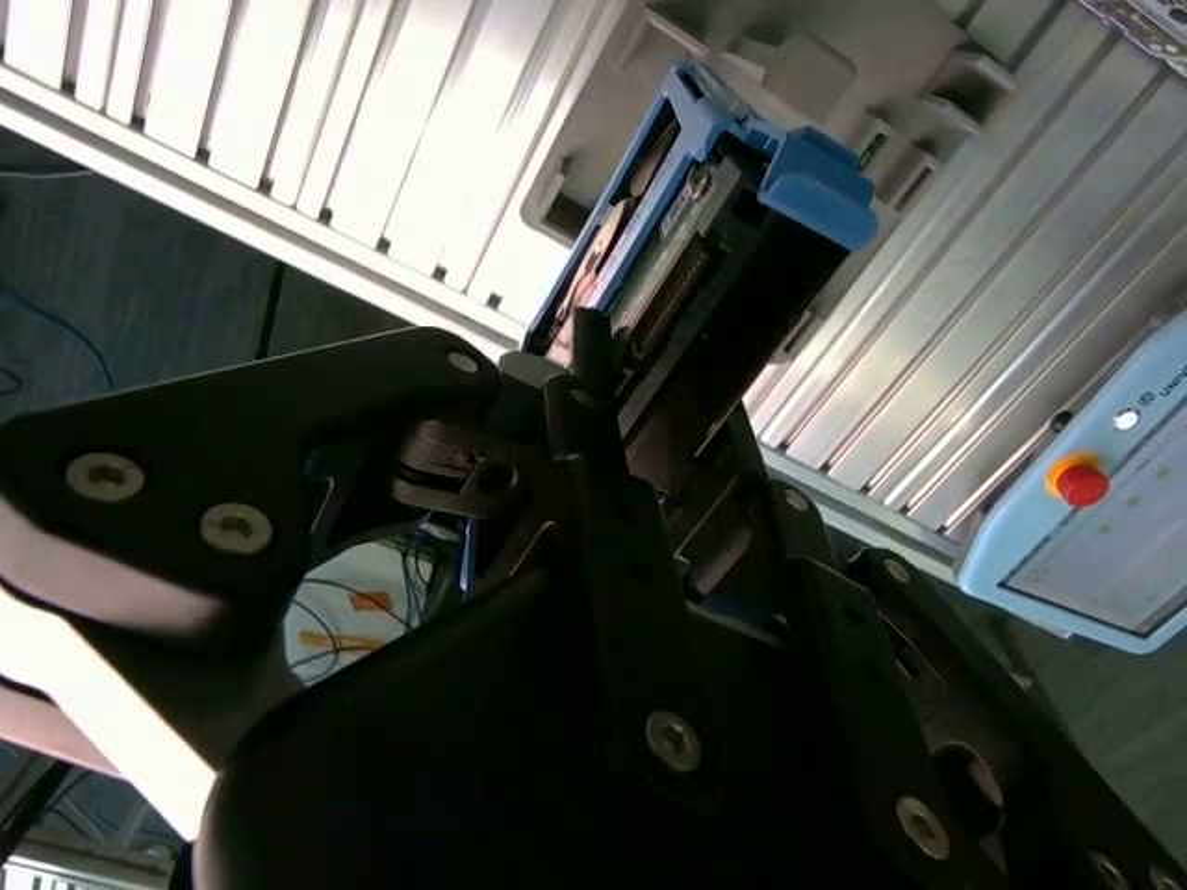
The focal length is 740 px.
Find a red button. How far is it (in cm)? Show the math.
Pixel: (1076, 486)
Endpoints: (1061, 496), (1104, 475)
Apparent size = √((1104 − 1061)² + (496 − 475)²) = 48 px
Real size ≈ 3.0 cm
Distance = focal length × real size ÷ apparent size = 740 × 3.0 ÷ 48 = 46.2 cm
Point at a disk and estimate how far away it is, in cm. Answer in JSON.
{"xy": [677, 279], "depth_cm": 13.4}
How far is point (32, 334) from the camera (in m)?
1.425
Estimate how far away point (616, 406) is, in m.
0.129
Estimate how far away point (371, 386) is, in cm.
9.8
